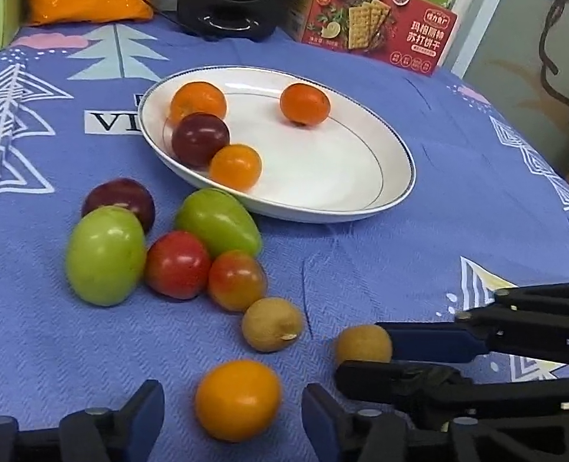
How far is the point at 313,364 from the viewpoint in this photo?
0.193m

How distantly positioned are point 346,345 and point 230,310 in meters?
0.058

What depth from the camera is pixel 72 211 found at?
220mm

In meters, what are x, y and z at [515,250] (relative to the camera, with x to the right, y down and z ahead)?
(0.194, 0.011, 0.331)

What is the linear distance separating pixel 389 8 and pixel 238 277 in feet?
1.552

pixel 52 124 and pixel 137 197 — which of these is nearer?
pixel 137 197

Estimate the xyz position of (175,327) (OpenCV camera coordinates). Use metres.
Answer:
(-0.049, 0.043, 0.189)

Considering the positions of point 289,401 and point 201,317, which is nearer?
point 289,401

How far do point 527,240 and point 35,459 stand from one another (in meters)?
0.392

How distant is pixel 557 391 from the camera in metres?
0.115

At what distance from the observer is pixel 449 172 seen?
1.304 feet

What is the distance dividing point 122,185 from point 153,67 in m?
0.218

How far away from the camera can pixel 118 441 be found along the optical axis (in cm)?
8.7

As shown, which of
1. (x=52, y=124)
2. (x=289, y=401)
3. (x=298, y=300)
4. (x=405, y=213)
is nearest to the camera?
(x=289, y=401)

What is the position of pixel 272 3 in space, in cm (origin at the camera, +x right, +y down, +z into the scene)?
(-0.7, -26.6, 46.3)

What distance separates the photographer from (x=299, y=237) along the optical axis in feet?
0.856

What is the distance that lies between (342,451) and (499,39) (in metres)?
0.878

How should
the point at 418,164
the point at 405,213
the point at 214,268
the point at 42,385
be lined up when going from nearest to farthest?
the point at 42,385 < the point at 214,268 < the point at 405,213 < the point at 418,164

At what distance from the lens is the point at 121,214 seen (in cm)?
17.8

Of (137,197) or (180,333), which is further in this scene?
(137,197)

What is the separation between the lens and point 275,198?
0.906 ft

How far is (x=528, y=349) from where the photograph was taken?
0.534 ft

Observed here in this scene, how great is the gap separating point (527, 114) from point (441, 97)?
0.533m
